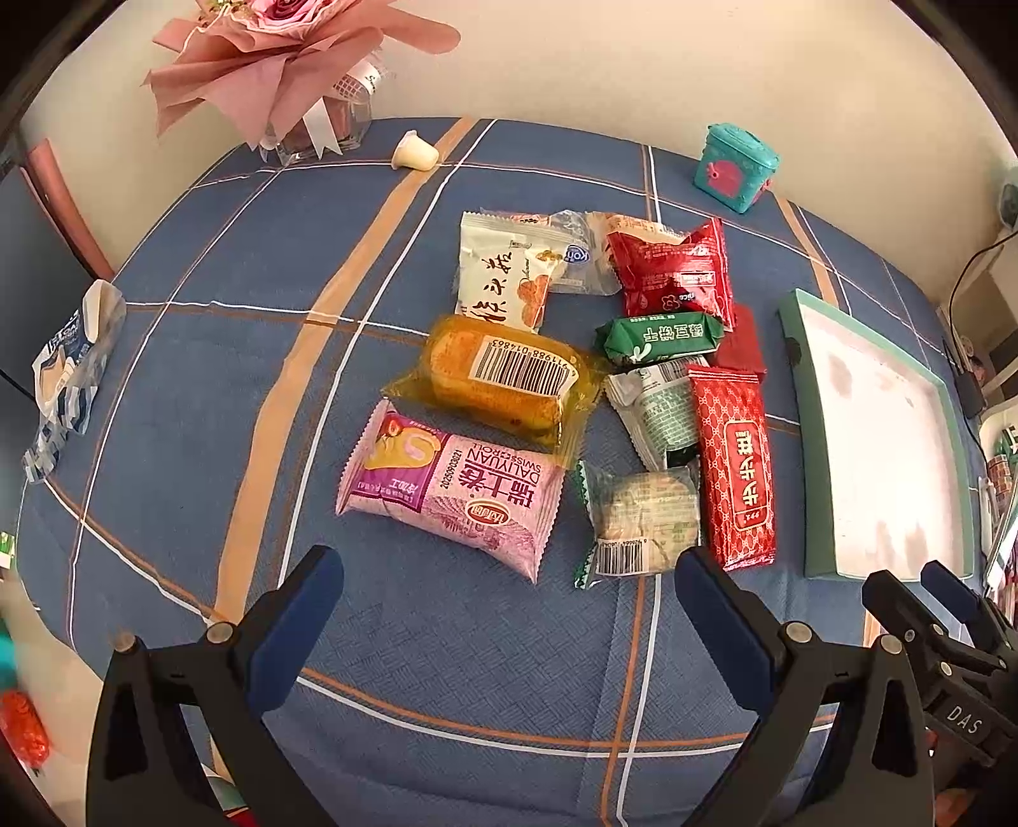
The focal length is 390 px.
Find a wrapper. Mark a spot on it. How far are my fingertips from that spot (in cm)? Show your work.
Where the fingertips would meet: pixel (506, 539), depth ≈ 13.1 cm
Wrapper: pixel (489, 498), depth ≈ 17.0 cm
Forward = object depth − fingertip depth = 17.0 − 13.1 = 3.9 cm
Right of the fingertips ≈ -0.8 cm
Down from the fingertips ≈ -0.8 cm
Straight-line distance = √(forward² + right² + down²) = √(3.9² + (-0.8)² + (-0.8)²) = 4.1 cm
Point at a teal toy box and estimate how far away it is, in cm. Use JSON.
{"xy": [737, 168], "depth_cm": 28.5}
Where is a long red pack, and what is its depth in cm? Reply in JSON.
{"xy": [726, 397], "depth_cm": 19.0}
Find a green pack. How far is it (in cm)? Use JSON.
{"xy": [641, 340], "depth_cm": 19.9}
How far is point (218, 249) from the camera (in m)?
0.275
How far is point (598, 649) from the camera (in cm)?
17.1
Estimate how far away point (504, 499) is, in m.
0.171
